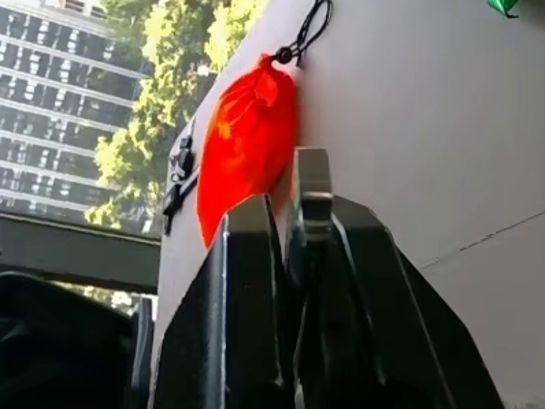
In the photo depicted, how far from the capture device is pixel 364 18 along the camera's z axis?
41.6 cm

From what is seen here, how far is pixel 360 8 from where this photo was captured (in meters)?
0.423

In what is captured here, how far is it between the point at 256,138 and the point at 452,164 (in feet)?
0.681

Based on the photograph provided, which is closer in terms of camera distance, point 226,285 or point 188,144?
point 226,285

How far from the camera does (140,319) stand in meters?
0.944

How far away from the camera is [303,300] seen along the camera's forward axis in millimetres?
75

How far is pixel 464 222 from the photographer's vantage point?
27.8cm

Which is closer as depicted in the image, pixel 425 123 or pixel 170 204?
pixel 425 123

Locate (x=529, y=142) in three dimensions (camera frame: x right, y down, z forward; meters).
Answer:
(0.116, -0.028, 0.254)

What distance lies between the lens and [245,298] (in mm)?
66

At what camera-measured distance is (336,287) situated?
0.071 metres

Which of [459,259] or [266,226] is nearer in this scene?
[266,226]

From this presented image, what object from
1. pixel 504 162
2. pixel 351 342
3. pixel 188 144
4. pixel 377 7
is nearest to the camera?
pixel 351 342

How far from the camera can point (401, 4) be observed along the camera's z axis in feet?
1.219

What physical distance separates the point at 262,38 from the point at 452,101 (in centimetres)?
36.8

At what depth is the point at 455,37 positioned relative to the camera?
31.9 centimetres

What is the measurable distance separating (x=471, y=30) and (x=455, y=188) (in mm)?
92

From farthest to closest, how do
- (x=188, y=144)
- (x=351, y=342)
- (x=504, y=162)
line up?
(x=188, y=144) → (x=504, y=162) → (x=351, y=342)

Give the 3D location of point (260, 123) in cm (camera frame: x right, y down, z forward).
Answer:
(-1.0, -7.0, 47.5)

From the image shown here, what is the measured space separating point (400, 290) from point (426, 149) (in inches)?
10.35

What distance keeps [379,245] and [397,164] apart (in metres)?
0.275

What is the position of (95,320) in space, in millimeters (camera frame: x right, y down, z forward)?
(-348, 230, 1061)
